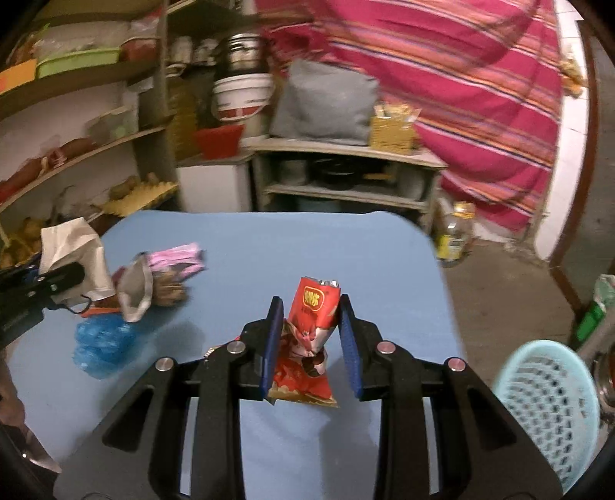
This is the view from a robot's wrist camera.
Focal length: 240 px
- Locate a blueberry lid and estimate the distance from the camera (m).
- no blueberry lid visible
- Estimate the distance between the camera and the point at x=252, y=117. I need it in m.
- 0.995m
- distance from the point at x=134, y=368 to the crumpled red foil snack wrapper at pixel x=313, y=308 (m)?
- 0.247m
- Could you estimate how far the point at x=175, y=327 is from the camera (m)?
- 0.251m
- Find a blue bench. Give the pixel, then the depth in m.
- x=346, y=254, 0.371m
